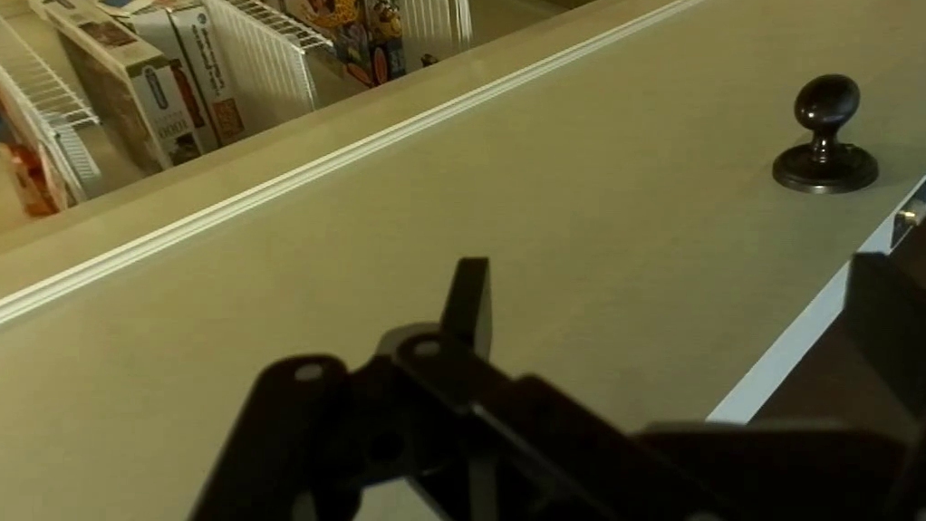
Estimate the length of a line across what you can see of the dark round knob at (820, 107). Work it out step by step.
Physical size ≈ 4.6 cm
Edge pixels: (803, 126), (850, 78)
Size in pixels = √((850 - 803)² + (126 - 78)²) = 67 px
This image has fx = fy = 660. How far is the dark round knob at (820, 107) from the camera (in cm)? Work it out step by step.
Depth = focal length × physical size / size in pixels = 660 × 4.6 / 67 = 45.3 cm
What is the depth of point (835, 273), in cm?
36.8
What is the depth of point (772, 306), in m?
0.351
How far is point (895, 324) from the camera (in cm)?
13.8
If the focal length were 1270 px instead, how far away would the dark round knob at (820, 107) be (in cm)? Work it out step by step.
Depth = focal length × physical size / size in pixels = 1270 × 4.6 / 67 = 87.2 cm
